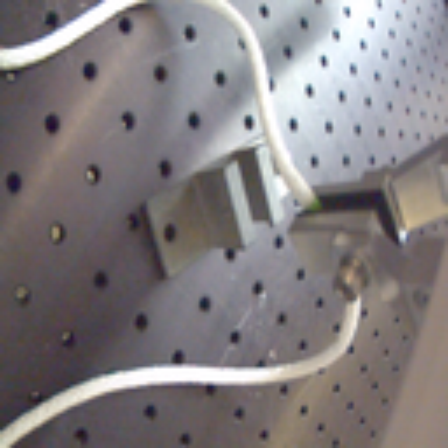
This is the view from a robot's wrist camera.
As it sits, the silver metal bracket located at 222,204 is 28mm tall.
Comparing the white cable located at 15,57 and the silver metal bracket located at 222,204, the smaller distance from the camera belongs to the white cable.
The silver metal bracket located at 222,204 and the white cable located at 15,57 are 99mm apart.
